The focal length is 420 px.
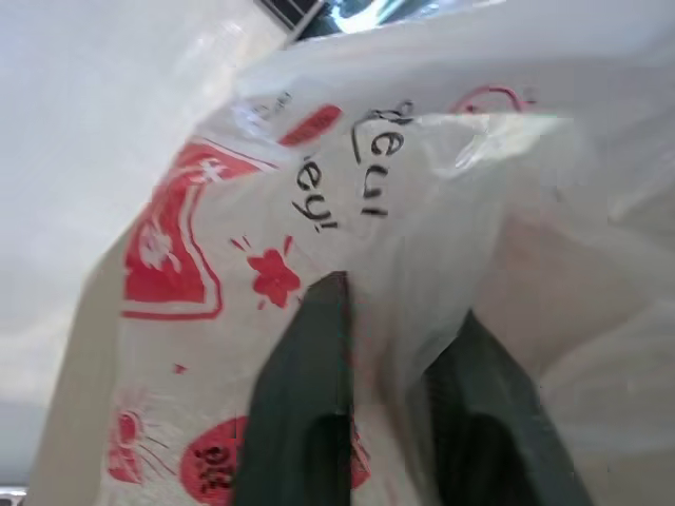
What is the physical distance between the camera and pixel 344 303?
8.0 cm

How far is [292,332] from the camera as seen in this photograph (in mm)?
71

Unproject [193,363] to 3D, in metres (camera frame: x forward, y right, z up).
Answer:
(0.139, -0.048, -0.036)

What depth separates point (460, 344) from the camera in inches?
2.57

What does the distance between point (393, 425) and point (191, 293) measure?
9.5 centimetres

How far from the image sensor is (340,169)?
106 mm

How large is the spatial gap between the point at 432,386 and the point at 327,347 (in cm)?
1.8

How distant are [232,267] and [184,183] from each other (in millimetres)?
49

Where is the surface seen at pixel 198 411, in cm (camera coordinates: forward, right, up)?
(13.2, -4.4, -5.0)

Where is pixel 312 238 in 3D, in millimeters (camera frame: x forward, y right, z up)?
(113, -7, 4)

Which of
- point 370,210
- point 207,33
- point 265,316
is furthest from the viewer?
point 207,33

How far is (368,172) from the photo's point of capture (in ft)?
0.314

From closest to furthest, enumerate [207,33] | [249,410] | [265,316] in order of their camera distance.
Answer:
[249,410] → [265,316] → [207,33]

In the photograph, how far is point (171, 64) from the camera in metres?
0.583

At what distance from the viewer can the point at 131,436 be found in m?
0.144

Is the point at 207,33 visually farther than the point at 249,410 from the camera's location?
Yes

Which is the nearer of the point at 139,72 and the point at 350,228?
the point at 350,228

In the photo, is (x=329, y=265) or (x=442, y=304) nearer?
(x=442, y=304)

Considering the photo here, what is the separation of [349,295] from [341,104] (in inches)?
4.59

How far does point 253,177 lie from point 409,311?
0.086 meters

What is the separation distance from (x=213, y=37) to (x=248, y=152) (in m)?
0.490

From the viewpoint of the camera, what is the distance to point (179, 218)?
0.151 metres

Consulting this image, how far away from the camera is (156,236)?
158mm
